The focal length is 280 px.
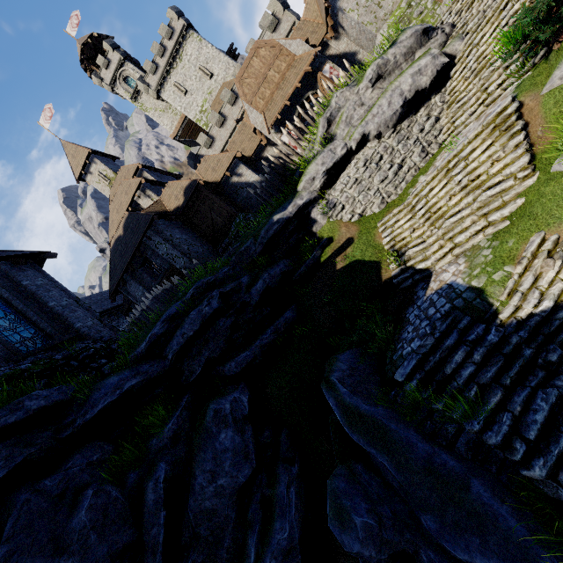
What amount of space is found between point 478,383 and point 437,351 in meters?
1.03

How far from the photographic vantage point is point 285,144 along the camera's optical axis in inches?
635

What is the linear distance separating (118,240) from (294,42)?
1901cm

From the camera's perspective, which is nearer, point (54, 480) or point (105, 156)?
point (54, 480)

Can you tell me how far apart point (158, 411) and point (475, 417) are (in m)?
8.55

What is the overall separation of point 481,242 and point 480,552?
6.74 m

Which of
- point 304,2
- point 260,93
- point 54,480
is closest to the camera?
point 54,480

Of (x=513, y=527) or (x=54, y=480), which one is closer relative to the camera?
(x=513, y=527)

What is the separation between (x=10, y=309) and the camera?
37.8 feet

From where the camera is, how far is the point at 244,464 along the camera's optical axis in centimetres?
769

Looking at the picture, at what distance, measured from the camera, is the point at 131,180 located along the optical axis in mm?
25328

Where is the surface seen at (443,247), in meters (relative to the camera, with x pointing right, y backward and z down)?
(5.26, -9.12, -1.10)

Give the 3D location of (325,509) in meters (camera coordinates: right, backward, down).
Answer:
(1.26, -7.99, 6.48)

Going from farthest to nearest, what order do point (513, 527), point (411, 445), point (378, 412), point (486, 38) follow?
point (486, 38) > point (378, 412) > point (411, 445) > point (513, 527)

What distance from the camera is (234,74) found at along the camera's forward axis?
3428cm

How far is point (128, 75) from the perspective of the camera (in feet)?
150

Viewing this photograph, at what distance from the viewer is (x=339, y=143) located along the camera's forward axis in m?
13.3

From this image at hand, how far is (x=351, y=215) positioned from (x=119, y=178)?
27224 millimetres

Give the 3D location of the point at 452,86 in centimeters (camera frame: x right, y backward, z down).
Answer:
(723, -1190, -824)

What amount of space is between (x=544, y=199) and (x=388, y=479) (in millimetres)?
6881

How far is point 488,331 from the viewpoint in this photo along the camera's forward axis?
629 centimetres

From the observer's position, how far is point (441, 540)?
4.70 meters

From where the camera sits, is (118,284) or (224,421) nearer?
(224,421)
